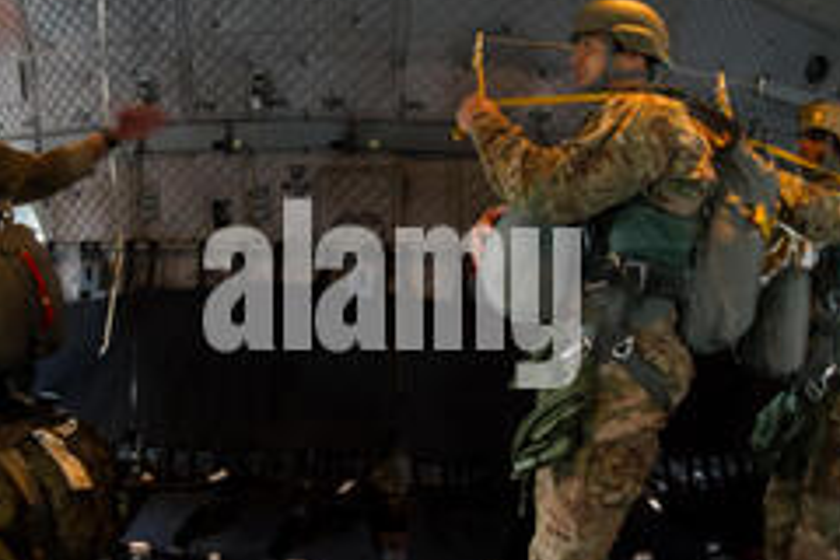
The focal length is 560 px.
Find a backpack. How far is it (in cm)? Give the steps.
Pixel: (729, 253)
Edges: (708, 351), (750, 148)
Apparent span = √((750 − 708)² + (351 − 148)²) = 207 px
Physical span ≈ 48.8 cm
Depth = focal length × physical span / apparent span = 560 × 48.8 / 207 = 132.0 cm
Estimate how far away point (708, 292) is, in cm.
133.3
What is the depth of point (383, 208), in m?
1.853
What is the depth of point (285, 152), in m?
1.868
